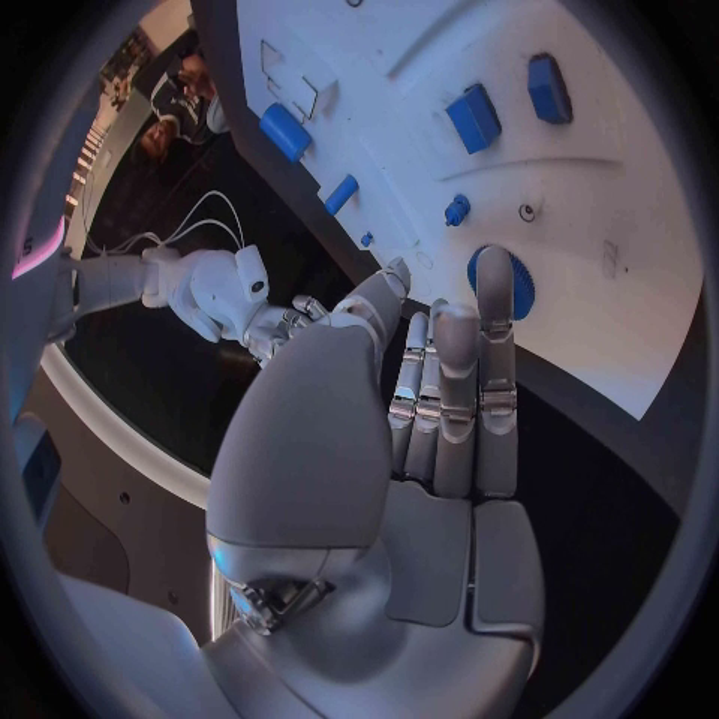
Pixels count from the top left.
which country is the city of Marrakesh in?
Marrakesh is in Morocco.
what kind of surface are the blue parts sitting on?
They're on a smooth white surface.
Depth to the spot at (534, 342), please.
Around 0.174 m
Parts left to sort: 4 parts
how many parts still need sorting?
There are 4 parts left to sort.
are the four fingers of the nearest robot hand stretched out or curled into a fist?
They're stretched out.
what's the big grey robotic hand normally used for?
gripping and handling objects
